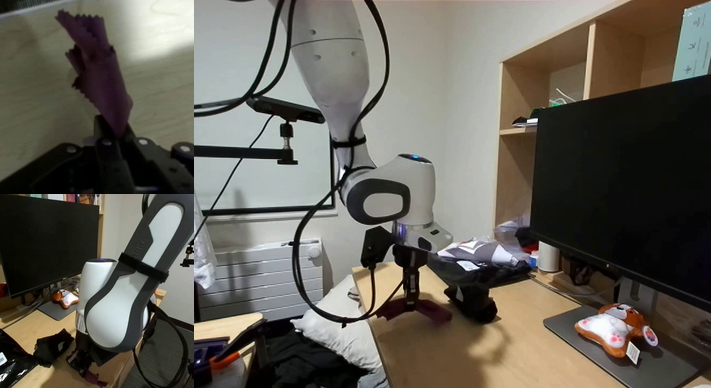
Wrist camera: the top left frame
<question>what is distance of the maroon cloth seen at column 103, row 79 to the camera
Options: 8.6 in | 5.6 in</question>
<answer>5.6 in</answer>
<question>So how far away from us is point column 180, row 63 in this picture?
Options: 8.0 in | 13.2 in | 21.5 in</question>
<answer>8.0 in</answer>
<question>is the camera less than 20 in away from point column 49, row 118
Options: No | Yes</question>
<answer>Yes</answer>
<question>Point column 78, row 136 — depth?
Options: 4.2 in | 2.2 in | 7.8 in</question>
<answer>7.8 in</answer>
<question>What depth would a depth sensor at the camera report for point column 87, row 96?
Options: 5.8 in | 11.8 in | 2.9 in | 1.4 in</question>
<answer>5.8 in</answer>
